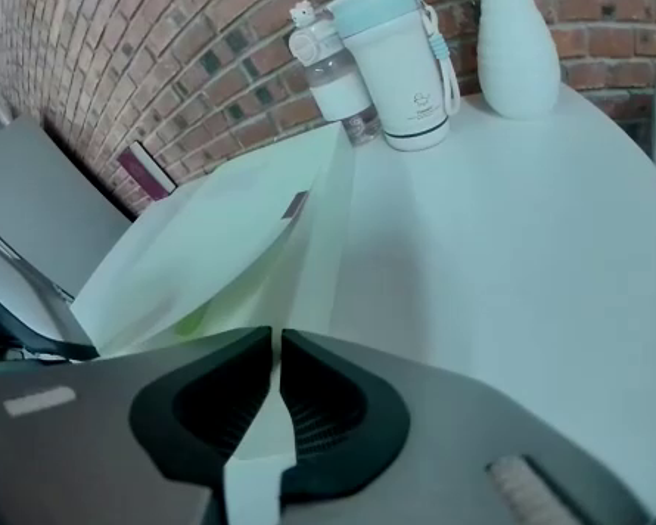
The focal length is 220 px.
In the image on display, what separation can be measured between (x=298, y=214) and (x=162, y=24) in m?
0.50

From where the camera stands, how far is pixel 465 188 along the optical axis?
189mm

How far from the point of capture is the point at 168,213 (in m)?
0.51

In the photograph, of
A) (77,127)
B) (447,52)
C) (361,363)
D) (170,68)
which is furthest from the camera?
(77,127)

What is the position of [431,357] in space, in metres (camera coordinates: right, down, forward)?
(0.065, 0.060, 0.138)

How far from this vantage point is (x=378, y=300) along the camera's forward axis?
0.17 metres

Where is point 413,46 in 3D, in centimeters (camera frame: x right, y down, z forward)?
(9.1, -18.7, 14.5)

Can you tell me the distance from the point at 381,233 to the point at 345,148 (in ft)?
0.40

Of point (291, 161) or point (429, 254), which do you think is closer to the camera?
point (429, 254)

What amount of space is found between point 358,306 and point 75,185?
4.142ft

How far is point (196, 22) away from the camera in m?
0.21

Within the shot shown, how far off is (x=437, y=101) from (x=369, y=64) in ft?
0.26

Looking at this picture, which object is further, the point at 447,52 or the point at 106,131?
the point at 106,131

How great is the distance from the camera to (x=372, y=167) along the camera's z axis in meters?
0.26

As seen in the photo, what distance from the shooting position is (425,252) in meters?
0.18

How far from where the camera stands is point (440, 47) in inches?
5.66

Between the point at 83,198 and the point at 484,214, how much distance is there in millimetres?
1332

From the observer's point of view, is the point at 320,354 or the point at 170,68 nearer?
the point at 320,354

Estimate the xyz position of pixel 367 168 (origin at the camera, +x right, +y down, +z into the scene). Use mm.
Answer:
(52, -111, 257)

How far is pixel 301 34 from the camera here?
0.17 m

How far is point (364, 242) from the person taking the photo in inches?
8.03

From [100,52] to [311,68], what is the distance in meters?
0.60

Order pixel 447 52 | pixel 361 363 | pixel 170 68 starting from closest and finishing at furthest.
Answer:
pixel 361 363 → pixel 447 52 → pixel 170 68
